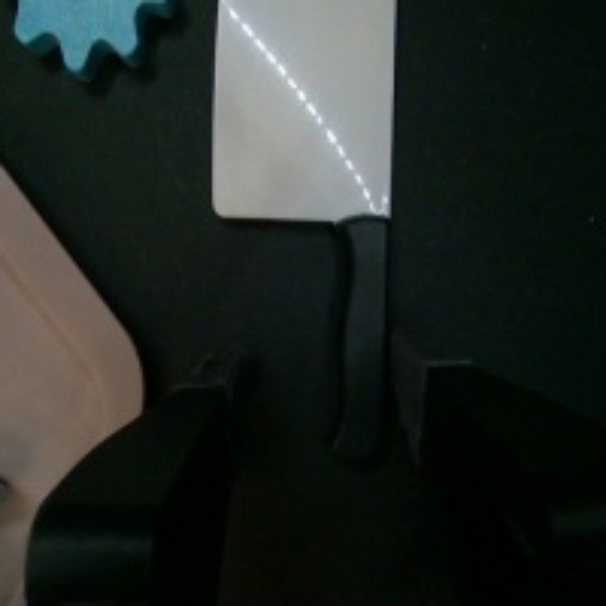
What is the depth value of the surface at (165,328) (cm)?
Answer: 15.8 centimetres
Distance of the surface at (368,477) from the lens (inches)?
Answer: 6.3 inches
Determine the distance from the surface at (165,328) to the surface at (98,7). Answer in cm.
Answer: 7.9 centimetres
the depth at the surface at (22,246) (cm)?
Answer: 14.6 centimetres
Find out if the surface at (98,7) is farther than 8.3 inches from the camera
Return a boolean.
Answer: false
